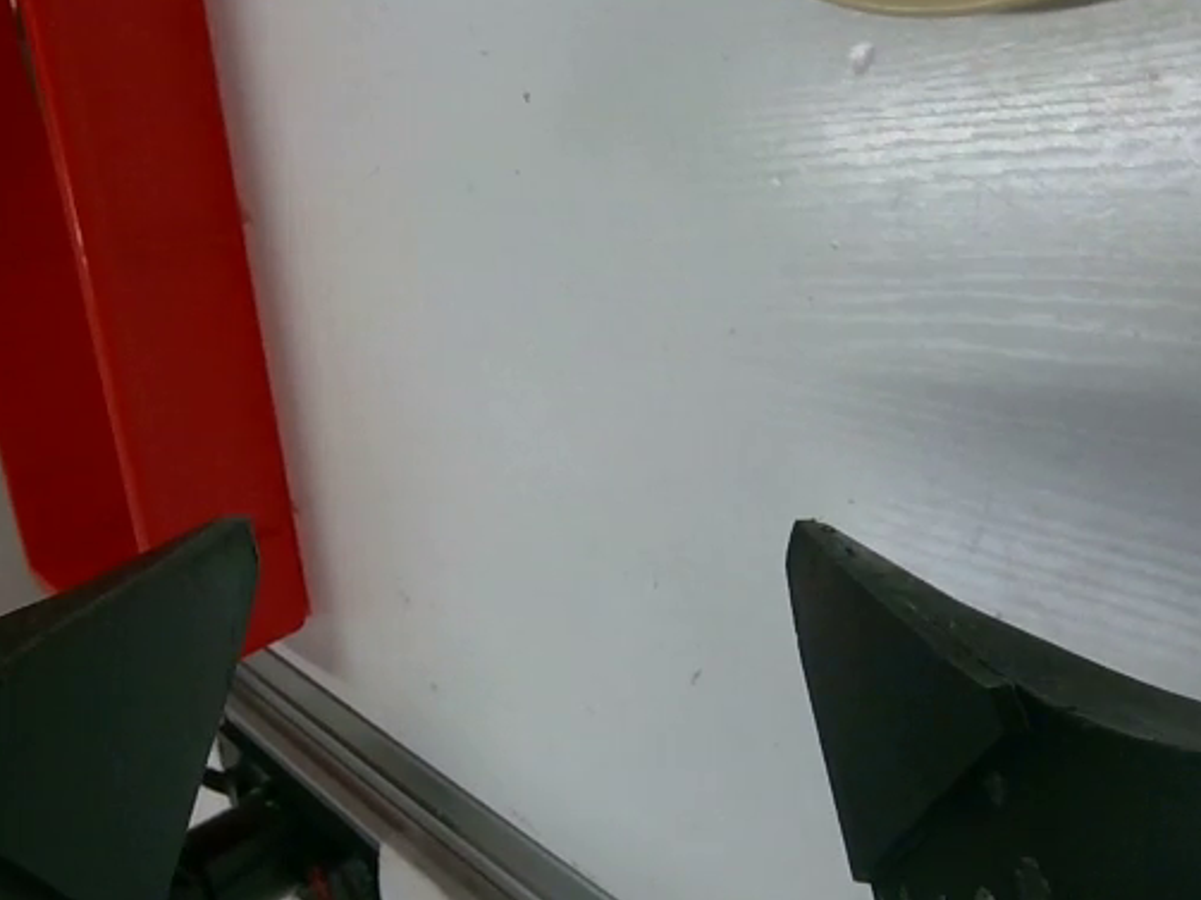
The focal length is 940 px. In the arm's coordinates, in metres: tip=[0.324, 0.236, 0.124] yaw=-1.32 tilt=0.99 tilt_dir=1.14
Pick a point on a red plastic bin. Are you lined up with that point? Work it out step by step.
Red plastic bin: pixel (79, 151)
Spot straight below the gripper: (882, 413)
Offset right in the picture ≈ -0.310 m
Offset up in the picture ≈ 0.051 m
Picture right, in the arm's axes = (cos(yaw), sin(yaw)) = (cos(-1.32), sin(-1.32)) = (0.248, -0.969)
Picture up, in the arm's axes = (-sin(yaw), cos(yaw)) = (0.969, 0.248)
Move = offset right · picture right + offset up · picture up = -0.310 · (0.248, -0.969) + 0.051 · (0.969, 0.248) = (-0.027, 0.313) m
Goal = tip + move = (0.324, 0.236) + (-0.027, 0.313) = (0.297, 0.549) m
Length of the move = √((-0.027)² + 0.313²) = 0.314 m
Lined up (within 0.02 m)? 0.314 ≥ 0.02, so no
